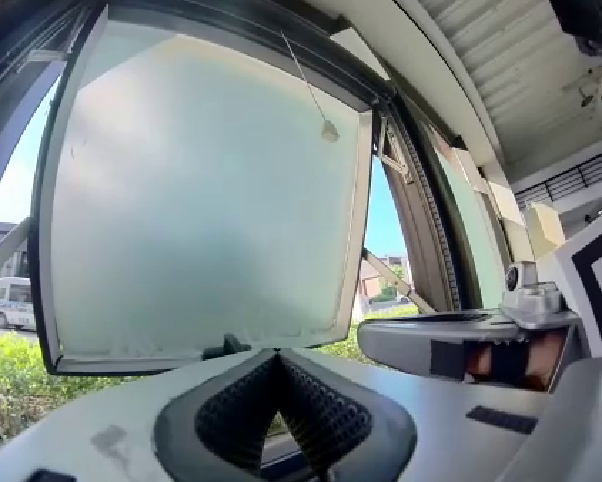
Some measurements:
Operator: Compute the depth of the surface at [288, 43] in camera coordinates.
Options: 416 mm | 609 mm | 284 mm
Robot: 416 mm
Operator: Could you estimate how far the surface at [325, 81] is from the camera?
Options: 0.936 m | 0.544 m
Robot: 0.544 m
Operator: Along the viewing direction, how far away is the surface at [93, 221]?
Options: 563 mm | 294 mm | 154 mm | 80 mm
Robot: 294 mm
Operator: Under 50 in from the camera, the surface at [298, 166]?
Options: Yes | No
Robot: Yes
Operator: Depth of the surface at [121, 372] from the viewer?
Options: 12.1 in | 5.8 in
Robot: 12.1 in
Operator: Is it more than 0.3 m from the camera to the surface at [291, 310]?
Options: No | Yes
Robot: Yes
